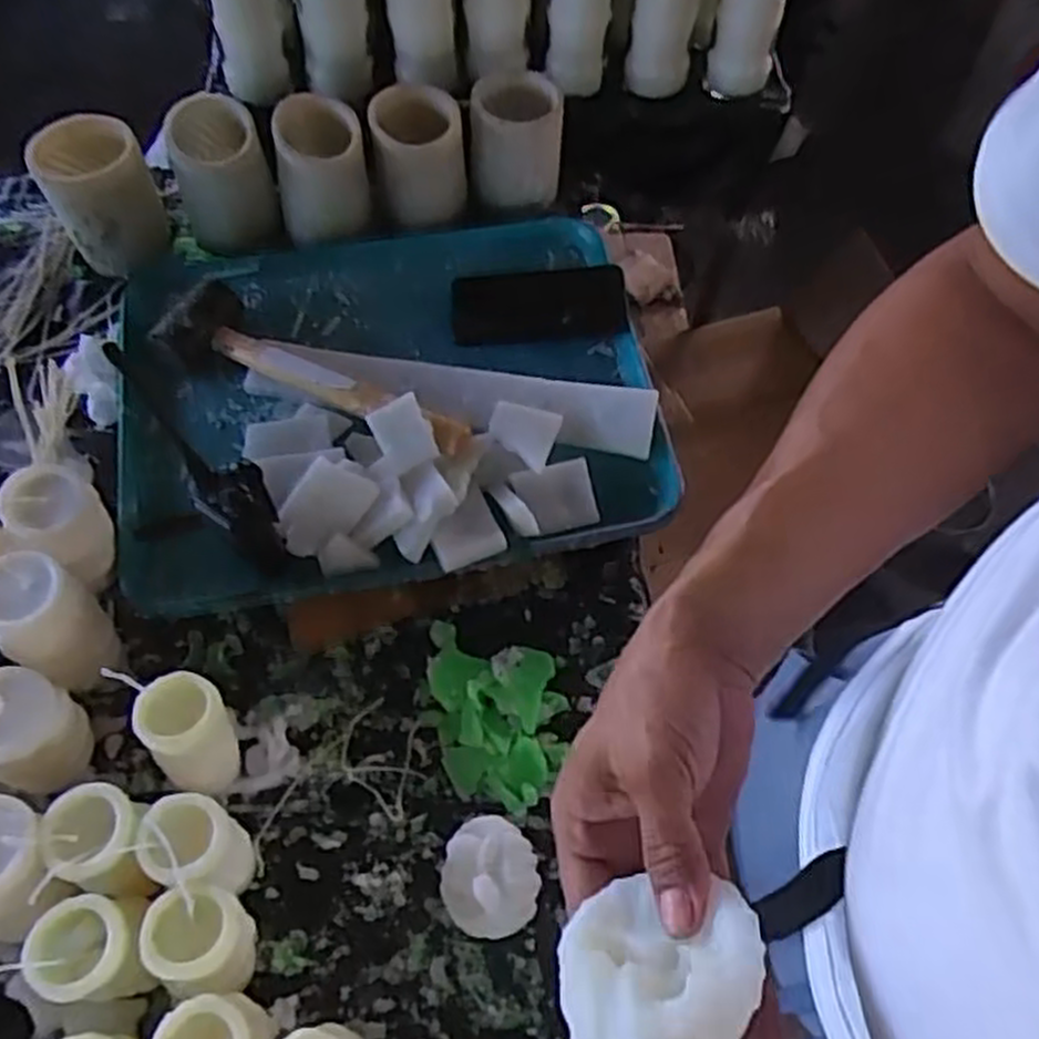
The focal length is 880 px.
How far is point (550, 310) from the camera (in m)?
0.814
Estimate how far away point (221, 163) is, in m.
0.792
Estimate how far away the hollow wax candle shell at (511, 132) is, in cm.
86.5
